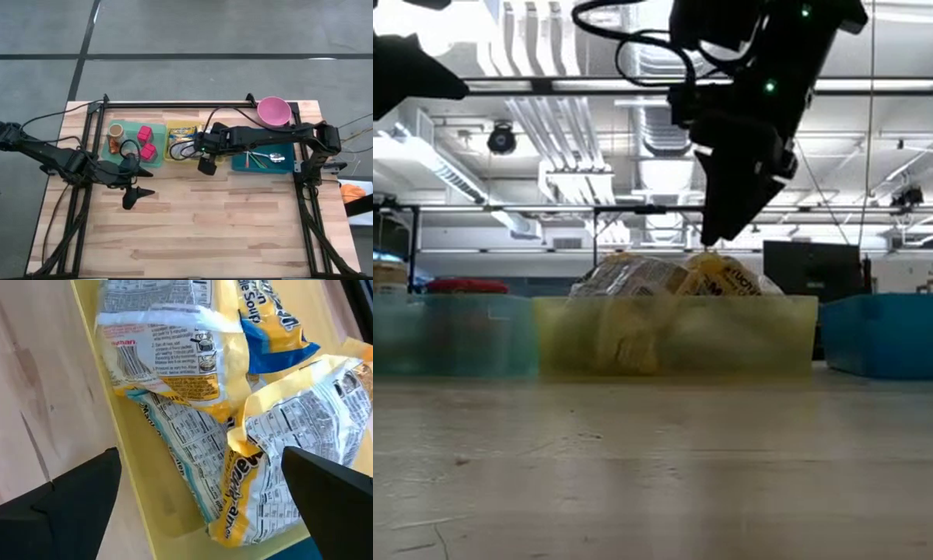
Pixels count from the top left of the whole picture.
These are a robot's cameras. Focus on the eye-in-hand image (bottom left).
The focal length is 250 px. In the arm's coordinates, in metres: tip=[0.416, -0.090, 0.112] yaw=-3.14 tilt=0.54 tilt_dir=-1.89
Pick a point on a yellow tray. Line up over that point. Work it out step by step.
Yellow tray: at (158, 505)
Where the gripper would land: (176, 458)
Error right in the image ≈ -0.009 m
Error up in the image ≈ -0.040 m
Image right, in the arm's axes = (cos(yaw), sin(yaw)) = (cos(-3.14), sin(-3.14)) = (-1.000, -0.002)
Image up, in the arm's axes = (-sin(yaw), cos(yaw)) = (0.002, -1.000)
Move = error right * image right + error up * image up = -0.009 * (-1.000, -0.002) + (-0.040) * (0.002, -1.000) = (0.009, 0.040) m
Goal = tip + move = (0.416, -0.090) + (0.009, 0.040) = (0.425, -0.050) m
Distance to move = sqrt(0.009^2 + 0.040^2) = 0.041 m
Lined up already (within 0.02 m)? 0.041 >= 0.02, so no
